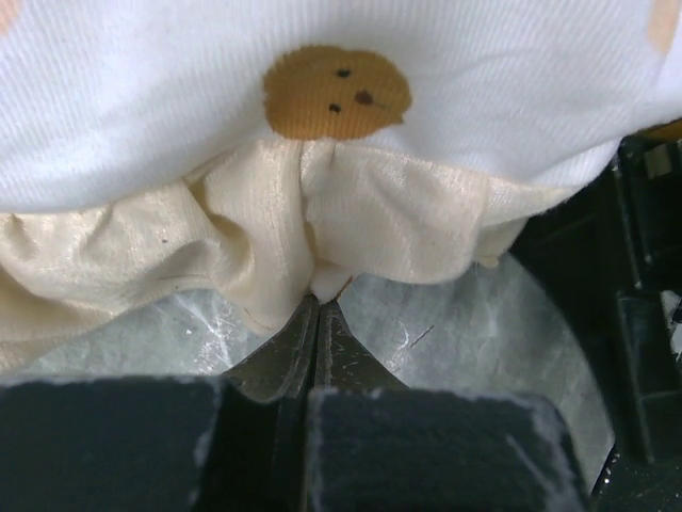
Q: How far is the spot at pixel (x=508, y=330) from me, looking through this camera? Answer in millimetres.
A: About 232 mm.
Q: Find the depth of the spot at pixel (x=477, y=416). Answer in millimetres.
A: Looks like 32 mm.
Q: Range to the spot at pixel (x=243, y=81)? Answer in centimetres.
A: About 8.3 cm from the camera.
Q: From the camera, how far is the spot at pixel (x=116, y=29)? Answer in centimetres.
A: Maybe 7.7 cm.
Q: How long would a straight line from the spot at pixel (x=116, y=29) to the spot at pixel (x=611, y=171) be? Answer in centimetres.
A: They're about 13.5 cm apart.
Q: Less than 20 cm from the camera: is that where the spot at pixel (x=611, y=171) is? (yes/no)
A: Yes
